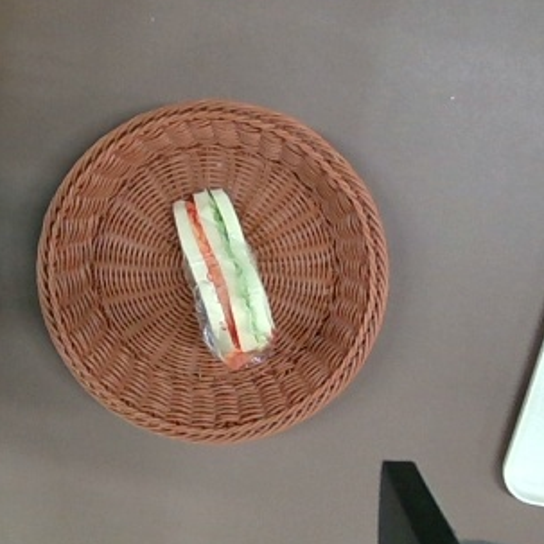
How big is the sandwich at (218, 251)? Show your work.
Physical span ≈ 14.9 cm
Edges: (202, 191), (248, 362)
Apparent span = √((248 - 202)² + (362 - 191)²) = 177 px
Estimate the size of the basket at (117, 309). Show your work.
Physical span ≈ 29.2 cm
Edges: (38, 272), (386, 272)
Apparent span = 386 - 38 = 348 px
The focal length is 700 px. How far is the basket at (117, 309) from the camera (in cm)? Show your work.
Depth = focal length × physical span / apparent span = 700 × 29.2 / 348 = 58.7 cm
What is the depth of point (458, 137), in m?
0.608
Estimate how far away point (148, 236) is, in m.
0.621
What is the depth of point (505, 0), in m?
0.586
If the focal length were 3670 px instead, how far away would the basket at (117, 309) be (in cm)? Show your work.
Depth = focal length × physical span / apparent span = 3670 × 29.2 / 348 = 307.9 cm
